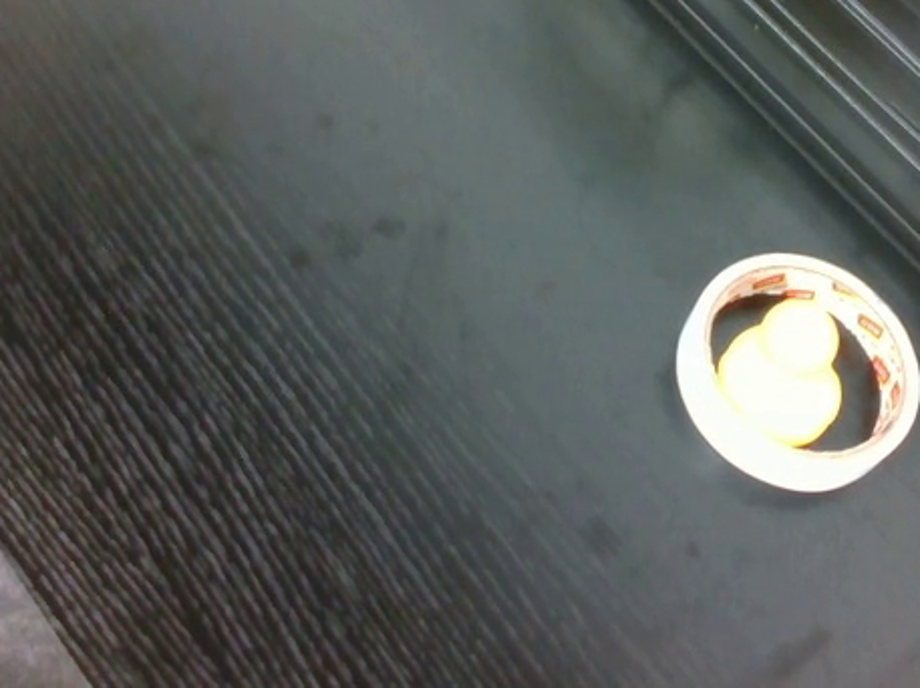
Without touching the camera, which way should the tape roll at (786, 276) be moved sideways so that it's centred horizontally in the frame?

Left.

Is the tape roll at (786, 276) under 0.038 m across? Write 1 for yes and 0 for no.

0

